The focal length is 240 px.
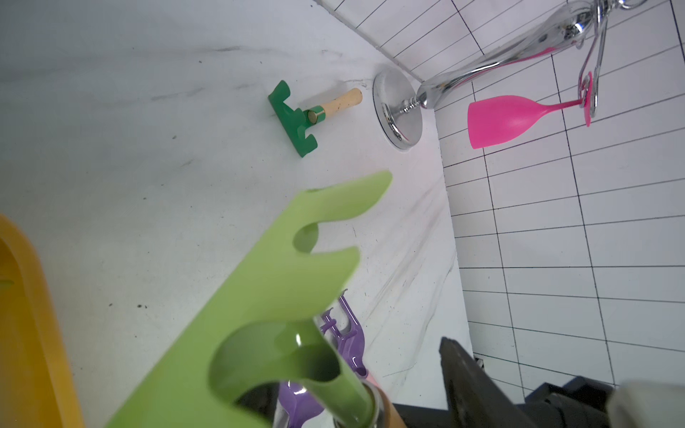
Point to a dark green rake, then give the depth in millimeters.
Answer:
(297, 118), 277 millimeters

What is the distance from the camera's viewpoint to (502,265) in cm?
61.2

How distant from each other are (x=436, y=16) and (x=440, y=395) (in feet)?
2.284

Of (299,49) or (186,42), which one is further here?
(299,49)

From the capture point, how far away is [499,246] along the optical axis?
61.5 centimetres

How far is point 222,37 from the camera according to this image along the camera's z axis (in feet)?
0.799

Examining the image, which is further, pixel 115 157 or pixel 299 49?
pixel 299 49

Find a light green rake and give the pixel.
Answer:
(282,273)

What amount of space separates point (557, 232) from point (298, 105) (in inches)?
23.68

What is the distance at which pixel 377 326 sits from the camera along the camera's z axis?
36.7 centimetres

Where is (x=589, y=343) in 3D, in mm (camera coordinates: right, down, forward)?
(504, 258, 512)

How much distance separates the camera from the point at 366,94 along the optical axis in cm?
43.0

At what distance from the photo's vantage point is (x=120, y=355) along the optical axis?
162 millimetres

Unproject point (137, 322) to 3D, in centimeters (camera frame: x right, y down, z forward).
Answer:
(-15.4, 7.2, 17.1)

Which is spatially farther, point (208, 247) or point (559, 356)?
point (559, 356)

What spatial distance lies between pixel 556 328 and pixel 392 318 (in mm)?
433

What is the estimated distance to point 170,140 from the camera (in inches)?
7.84

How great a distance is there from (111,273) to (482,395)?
0.224 metres

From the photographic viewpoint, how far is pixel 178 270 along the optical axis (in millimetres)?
192
